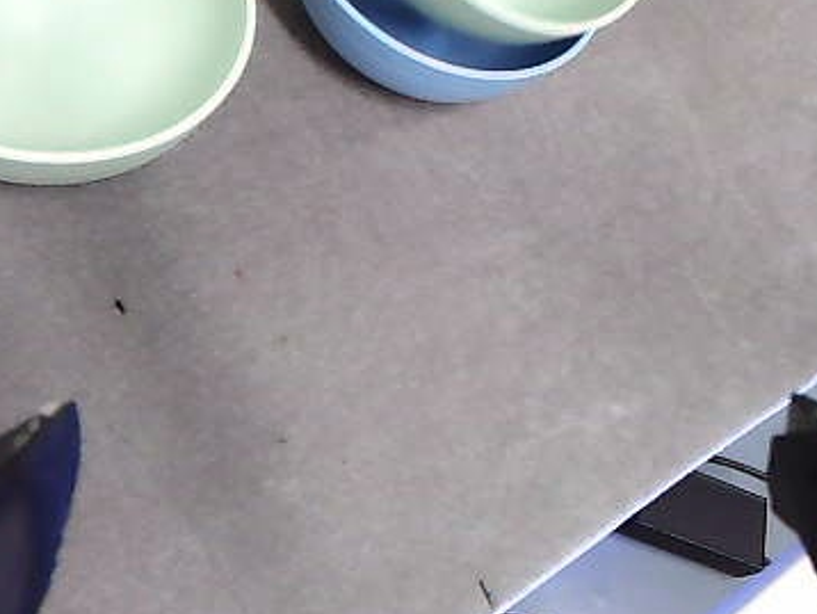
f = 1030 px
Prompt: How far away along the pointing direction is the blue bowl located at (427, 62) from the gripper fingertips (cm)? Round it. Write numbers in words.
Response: twenty-six centimetres

